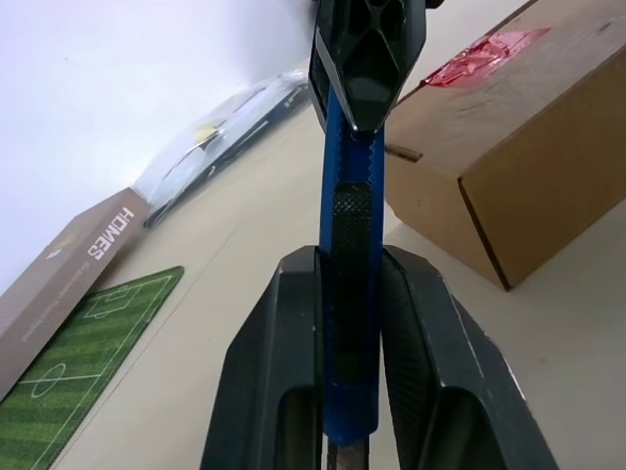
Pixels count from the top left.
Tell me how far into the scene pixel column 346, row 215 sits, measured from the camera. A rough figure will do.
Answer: 0.09 m
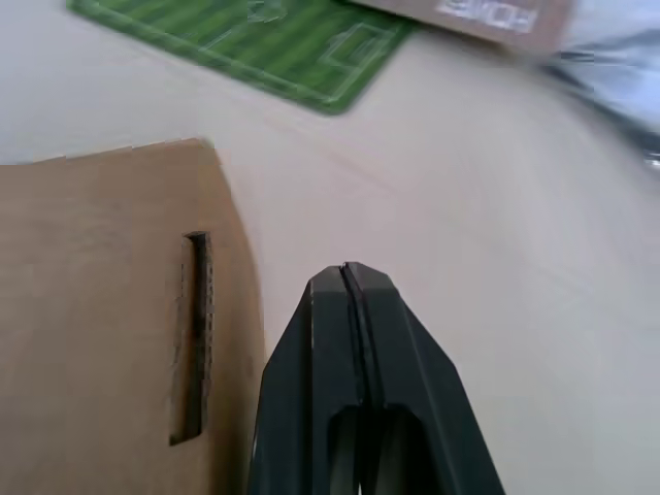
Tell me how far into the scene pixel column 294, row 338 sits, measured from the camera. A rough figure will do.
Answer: 0.07 m
